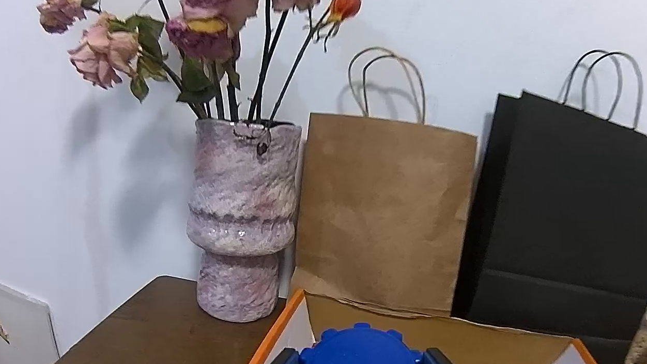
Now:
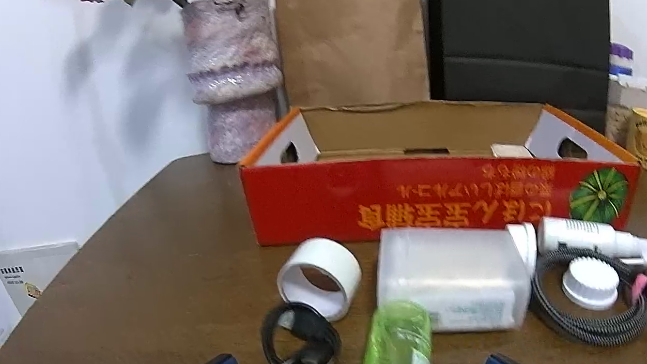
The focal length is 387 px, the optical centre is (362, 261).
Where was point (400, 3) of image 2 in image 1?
[449, 183]
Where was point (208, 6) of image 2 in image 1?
[226, 133]
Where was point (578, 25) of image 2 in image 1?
[634, 246]
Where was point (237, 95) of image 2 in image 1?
[238, 252]
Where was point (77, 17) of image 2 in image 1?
hidden
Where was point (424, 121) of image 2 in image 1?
[439, 336]
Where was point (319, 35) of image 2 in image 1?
[347, 198]
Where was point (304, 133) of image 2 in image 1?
[304, 321]
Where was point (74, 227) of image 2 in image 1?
[48, 290]
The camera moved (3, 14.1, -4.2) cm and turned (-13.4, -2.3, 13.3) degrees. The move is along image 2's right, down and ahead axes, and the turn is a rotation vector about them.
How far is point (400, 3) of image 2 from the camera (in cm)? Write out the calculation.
Same point in image 1: (449, 183)
Lens distortion: too large to triangulate
Estimated depth ≈ 44.3 cm
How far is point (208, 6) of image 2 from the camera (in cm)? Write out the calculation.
Same point in image 1: (226, 133)
Lens distortion: too large to triangulate
Estimated depth ≈ 37.8 cm
